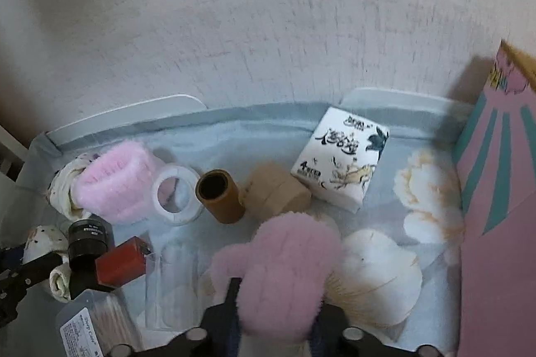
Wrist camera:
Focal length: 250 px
**Question:** Say the depth of the pink plush toy near (112, 188). Roughly is fine. Answer in a sentence.
**Answer:** Seen from the camera, the pink plush toy near (112, 188) lies at a depth of 6 inches.

**Question:** Say the depth of the tan cylinder near (215, 190). Roughly is fine. Answer in a sentence.
**Answer:** Seen from the camera, the tan cylinder near (215, 190) lies at a depth of 6 inches.

**Question:** what's the real distance the pink plush toy near (112, 188) to the tan cylinder near (215, 190)
Roughly is fine. Answer in a sentence.
**Answer:** The real-world distance between the pink plush toy near (112, 188) and the tan cylinder near (215, 190) is approximately 3 inches.

